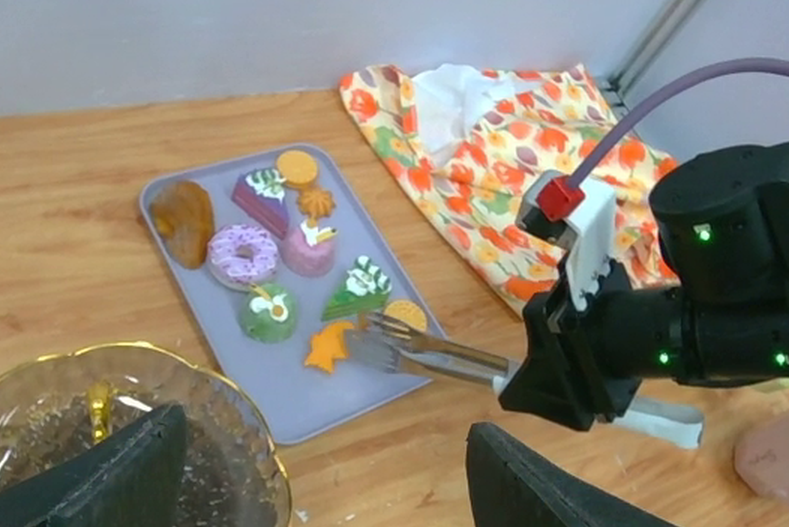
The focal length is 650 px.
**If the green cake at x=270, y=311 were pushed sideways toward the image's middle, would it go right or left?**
right

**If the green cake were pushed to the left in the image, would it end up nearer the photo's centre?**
no

